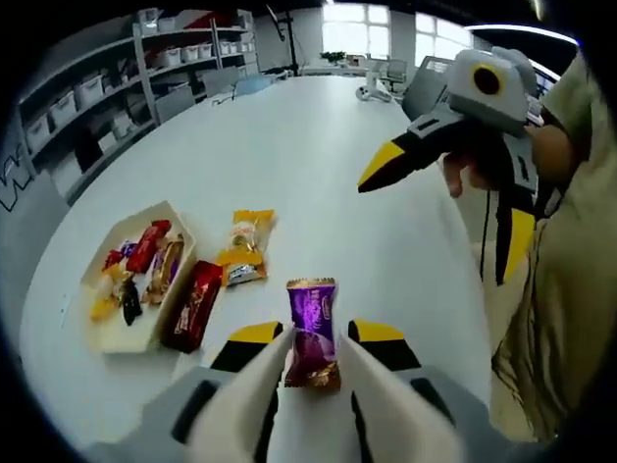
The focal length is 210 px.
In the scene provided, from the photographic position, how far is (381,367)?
5.7 cm

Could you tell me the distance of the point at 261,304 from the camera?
0.16 m

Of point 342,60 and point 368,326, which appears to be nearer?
point 368,326

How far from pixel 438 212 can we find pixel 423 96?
79.8cm

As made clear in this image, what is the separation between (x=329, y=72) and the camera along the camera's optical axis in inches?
90.17

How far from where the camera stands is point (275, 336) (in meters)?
0.09

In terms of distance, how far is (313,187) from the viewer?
0.867 feet

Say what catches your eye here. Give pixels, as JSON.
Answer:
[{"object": "khaki short-sleeved shirt", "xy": [569, 289]}]

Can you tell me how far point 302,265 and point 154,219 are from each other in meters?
0.21

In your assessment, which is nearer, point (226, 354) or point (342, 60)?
point (226, 354)

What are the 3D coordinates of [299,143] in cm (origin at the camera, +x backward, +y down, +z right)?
(-35.9, -16.2, -1.7)

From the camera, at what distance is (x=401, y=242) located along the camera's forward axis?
19.5 centimetres

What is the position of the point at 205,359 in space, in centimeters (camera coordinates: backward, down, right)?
(-13.1, 10.4, -8.5)

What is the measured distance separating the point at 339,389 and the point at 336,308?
0.218ft

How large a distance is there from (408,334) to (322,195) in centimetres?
18.2

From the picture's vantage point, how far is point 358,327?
3.54 inches

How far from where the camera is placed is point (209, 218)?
0.24 metres
